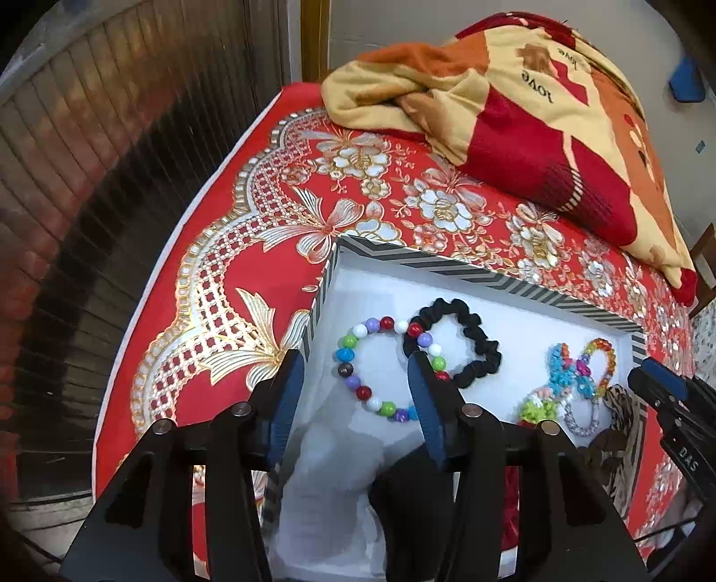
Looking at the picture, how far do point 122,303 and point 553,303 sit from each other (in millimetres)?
459

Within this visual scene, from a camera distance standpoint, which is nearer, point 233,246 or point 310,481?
point 310,481

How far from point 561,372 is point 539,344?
0.103 feet

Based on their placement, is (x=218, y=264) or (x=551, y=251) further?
(x=551, y=251)

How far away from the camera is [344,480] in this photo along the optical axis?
0.363 ft

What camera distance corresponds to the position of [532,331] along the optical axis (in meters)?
0.192

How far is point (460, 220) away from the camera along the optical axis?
0.757 feet

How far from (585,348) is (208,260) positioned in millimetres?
341

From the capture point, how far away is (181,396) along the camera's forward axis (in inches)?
6.06

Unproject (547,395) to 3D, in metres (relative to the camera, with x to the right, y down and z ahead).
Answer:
(0.148, 0.078, 0.162)

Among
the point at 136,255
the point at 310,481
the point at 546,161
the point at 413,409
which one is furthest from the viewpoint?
the point at 136,255

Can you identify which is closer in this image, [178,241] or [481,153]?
[178,241]

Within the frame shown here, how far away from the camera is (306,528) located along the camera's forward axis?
9.2 centimetres

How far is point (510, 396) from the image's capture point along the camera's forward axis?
171mm

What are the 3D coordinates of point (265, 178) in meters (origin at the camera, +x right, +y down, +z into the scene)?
(-0.082, -0.106, 0.231)

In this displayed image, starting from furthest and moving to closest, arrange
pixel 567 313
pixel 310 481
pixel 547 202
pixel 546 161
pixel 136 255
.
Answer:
1. pixel 136 255
2. pixel 547 202
3. pixel 546 161
4. pixel 567 313
5. pixel 310 481

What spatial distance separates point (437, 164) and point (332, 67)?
0.497m

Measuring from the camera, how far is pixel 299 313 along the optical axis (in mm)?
186

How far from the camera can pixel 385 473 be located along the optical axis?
0.117m

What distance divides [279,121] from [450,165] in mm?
199

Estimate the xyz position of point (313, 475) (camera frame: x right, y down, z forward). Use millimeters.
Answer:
(-19, 85, 107)

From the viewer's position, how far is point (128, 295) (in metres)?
0.265

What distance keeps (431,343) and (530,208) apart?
0.691 ft
